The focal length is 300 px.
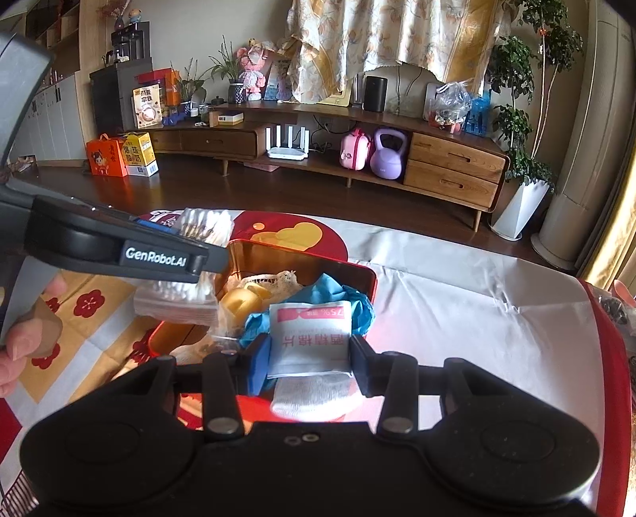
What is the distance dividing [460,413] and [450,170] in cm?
149.7

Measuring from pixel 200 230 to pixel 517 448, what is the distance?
20.2 centimetres

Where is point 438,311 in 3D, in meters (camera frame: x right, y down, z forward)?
(0.162, 0.052, 0.354)

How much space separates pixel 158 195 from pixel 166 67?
3.671 feet

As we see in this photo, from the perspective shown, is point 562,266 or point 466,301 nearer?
point 466,301

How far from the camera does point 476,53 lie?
1037mm

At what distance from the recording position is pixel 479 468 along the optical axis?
38 millimetres

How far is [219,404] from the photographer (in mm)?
65

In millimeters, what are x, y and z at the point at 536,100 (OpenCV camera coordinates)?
(1155, -874, 996)

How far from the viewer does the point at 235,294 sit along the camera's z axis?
0.972 feet

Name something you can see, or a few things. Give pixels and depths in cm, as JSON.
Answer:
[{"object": "blue glove", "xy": [338, 290], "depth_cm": 29.1}, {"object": "white sock", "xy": [306, 395], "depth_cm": 17.6}]

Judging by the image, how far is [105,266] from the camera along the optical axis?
106 mm

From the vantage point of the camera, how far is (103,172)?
1.861 m

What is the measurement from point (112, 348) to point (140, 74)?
2331mm

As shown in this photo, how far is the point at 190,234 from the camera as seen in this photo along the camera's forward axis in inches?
7.43

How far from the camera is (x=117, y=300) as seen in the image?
1.106 ft

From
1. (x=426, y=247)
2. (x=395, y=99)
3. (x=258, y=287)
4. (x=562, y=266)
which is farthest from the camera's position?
(x=395, y=99)

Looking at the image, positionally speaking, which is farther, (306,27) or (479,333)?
(306,27)
